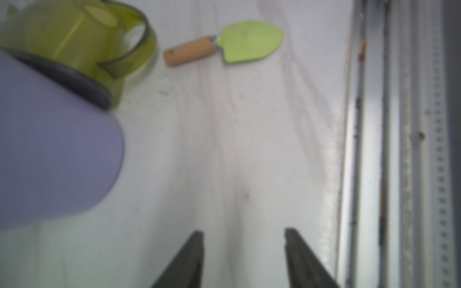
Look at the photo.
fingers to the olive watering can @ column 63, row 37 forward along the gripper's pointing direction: 158 millimetres
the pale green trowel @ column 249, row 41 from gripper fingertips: 242 millimetres
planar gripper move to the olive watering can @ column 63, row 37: 203 millimetres left, then 107 millimetres up
